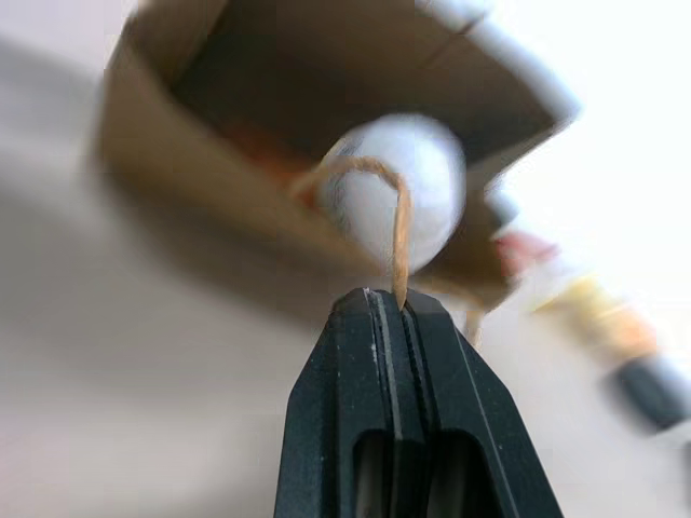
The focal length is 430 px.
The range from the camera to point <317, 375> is 6.6 centimeters.
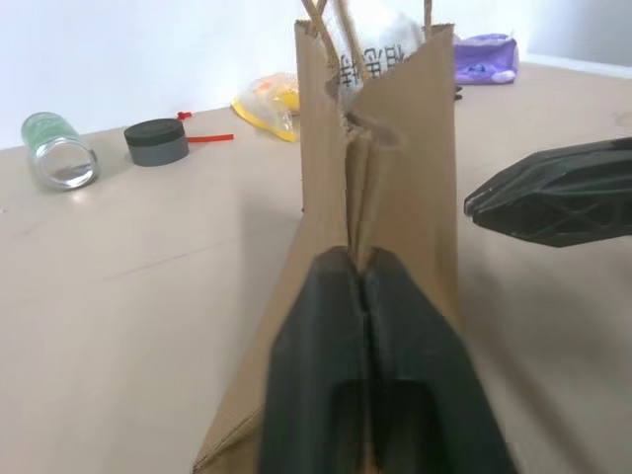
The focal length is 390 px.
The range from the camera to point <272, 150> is 44.8 centimeters.
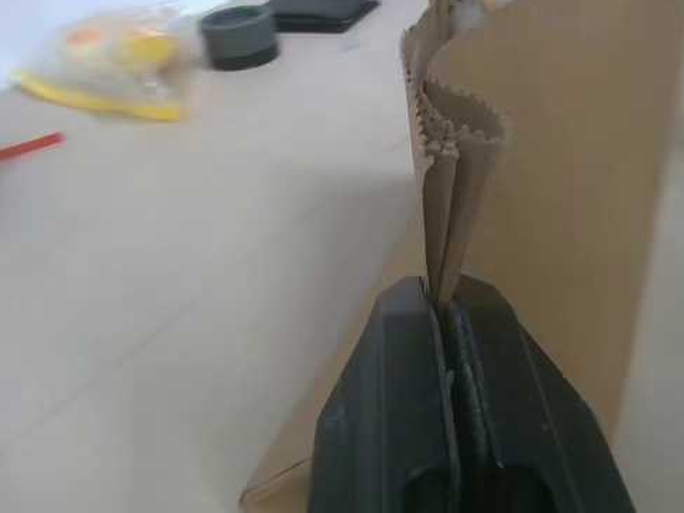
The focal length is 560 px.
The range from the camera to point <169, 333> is 23.5 centimeters.
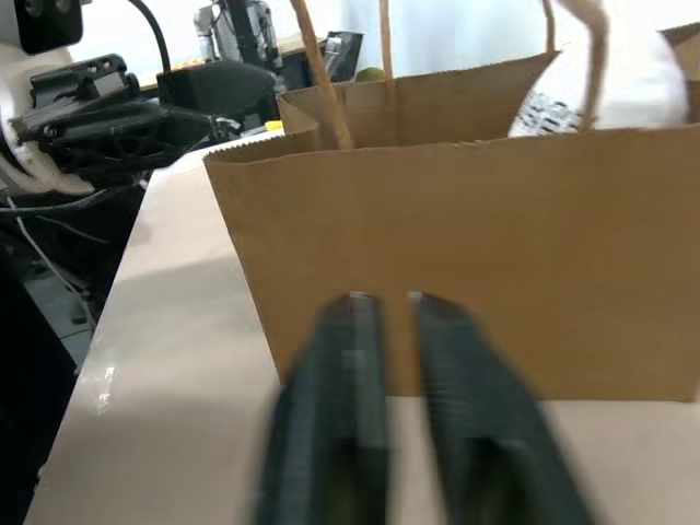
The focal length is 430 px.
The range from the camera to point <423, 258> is 17.2 centimeters.
